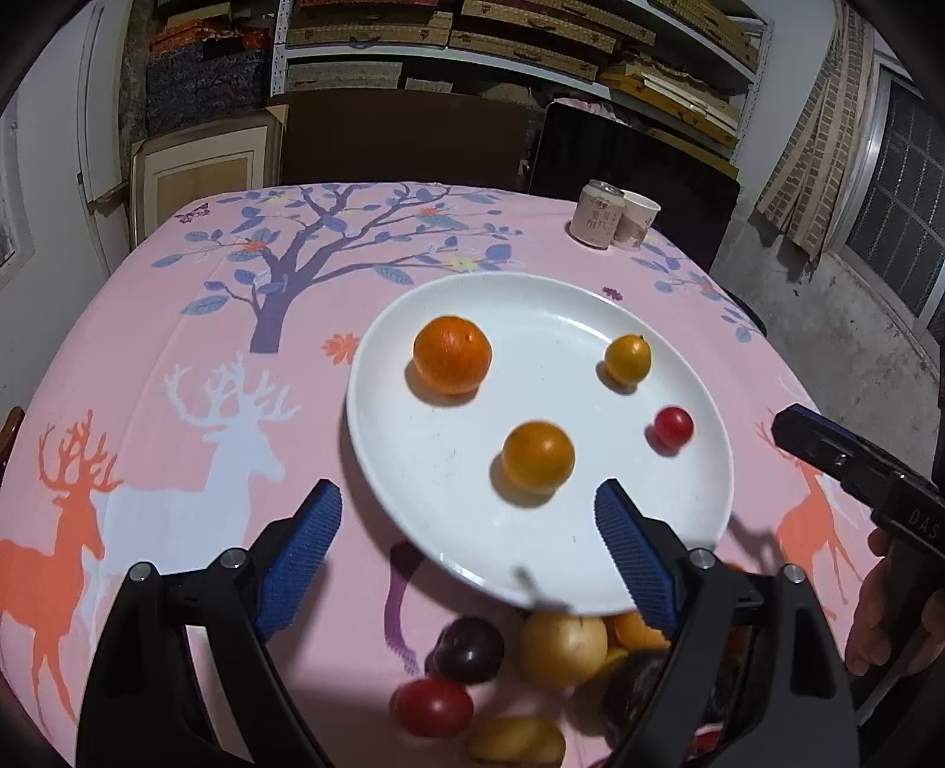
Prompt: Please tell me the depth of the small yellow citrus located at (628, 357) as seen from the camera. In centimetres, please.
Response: Around 25 centimetres.

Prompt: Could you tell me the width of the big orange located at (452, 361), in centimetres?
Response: I'd put it at 5 centimetres.

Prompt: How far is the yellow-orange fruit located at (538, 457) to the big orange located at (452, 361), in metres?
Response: I get 0.07 metres.

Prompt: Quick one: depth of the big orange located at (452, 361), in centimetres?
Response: The big orange located at (452, 361) sits about 20 centimetres away.

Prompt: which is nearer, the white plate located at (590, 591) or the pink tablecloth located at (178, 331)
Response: Pretty sure it's the white plate.

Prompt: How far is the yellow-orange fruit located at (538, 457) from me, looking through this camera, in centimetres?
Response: 17 centimetres from the camera.

